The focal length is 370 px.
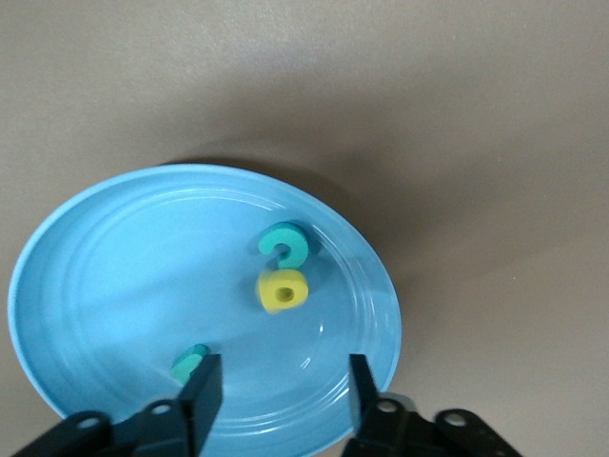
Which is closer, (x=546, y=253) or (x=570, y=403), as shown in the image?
(x=546, y=253)

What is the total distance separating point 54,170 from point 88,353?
10.0 centimetres

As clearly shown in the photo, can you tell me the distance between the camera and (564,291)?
21.9 centimetres

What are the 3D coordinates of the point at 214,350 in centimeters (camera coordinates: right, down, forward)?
(-5.4, 6.8, 21.2)

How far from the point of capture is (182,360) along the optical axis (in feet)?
0.687

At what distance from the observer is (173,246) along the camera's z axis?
18.6 centimetres

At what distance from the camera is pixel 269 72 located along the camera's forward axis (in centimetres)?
16.4

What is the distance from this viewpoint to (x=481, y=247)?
0.204 meters

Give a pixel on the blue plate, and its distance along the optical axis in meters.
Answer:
(114, 285), 0.192 meters

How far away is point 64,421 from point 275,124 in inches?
5.36

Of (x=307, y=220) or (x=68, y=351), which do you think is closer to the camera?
(x=307, y=220)

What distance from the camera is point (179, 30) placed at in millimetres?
155

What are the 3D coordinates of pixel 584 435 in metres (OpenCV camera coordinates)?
(0.203, 0.149, 0.269)

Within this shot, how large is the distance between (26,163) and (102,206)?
1.77 inches

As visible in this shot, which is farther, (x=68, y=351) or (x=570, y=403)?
(x=570, y=403)

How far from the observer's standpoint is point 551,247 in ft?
0.679

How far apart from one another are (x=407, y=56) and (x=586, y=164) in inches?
4.39

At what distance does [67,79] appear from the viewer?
16.0 centimetres
